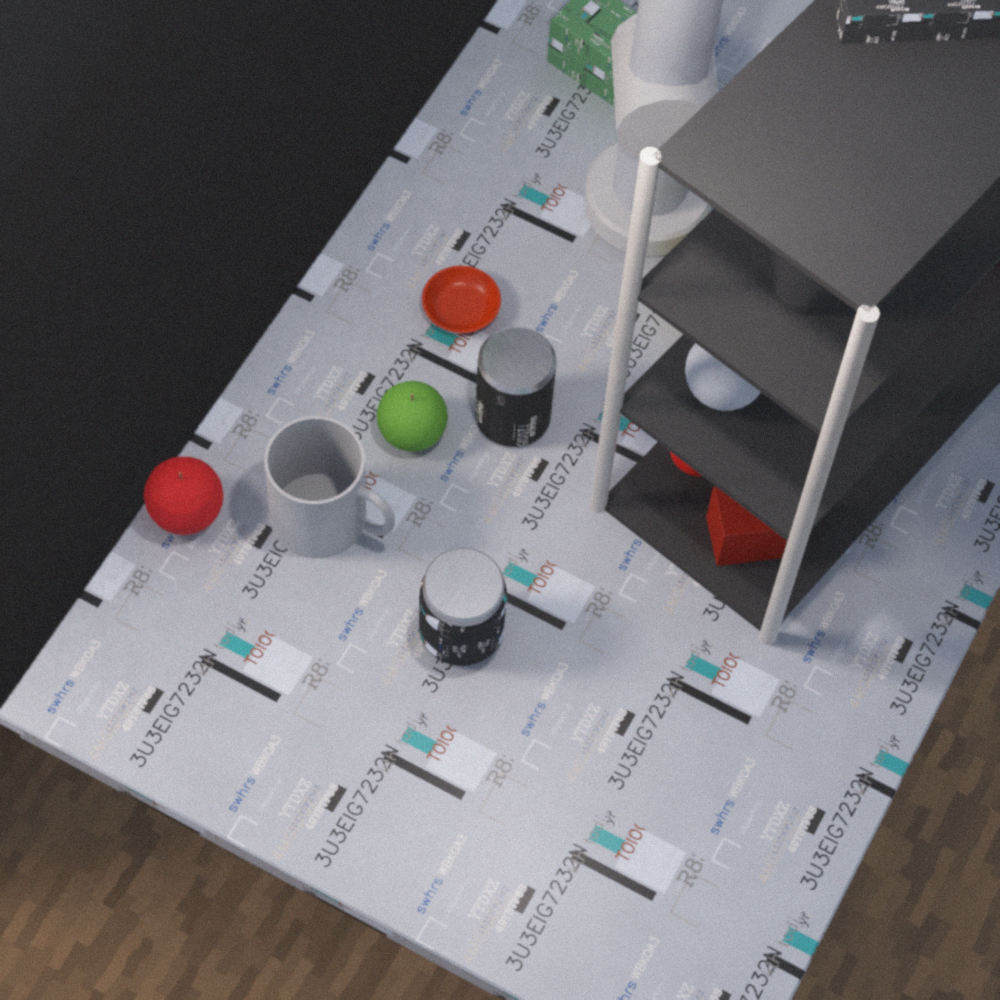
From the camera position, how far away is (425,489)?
94.31 inches

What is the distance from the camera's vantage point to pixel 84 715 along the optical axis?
2.275 meters

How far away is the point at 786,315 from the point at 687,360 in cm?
16.4

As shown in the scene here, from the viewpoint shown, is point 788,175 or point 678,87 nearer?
point 788,175

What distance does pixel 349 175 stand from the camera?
344.2cm

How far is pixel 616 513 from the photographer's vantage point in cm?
238.2

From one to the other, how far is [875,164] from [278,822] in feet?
2.627

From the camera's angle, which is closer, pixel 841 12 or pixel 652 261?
pixel 841 12

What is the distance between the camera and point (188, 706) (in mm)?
2283

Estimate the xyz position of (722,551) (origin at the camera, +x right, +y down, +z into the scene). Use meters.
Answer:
(0.207, 0.048, 2.332)

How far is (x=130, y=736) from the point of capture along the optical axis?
7.437 feet

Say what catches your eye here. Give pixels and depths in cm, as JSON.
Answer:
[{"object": "jar", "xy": [462, 607], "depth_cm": 222.9}, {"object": "can", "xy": [515, 386], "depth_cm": 232.5}]

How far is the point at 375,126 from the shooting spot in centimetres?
344.8

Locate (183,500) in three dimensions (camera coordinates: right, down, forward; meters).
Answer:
(-0.292, 0.000, 2.309)

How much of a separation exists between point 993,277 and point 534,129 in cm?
54.4

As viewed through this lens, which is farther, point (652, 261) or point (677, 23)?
point (652, 261)

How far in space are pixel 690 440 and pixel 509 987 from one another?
0.503 meters

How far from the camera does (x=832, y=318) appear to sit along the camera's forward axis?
2.050 metres
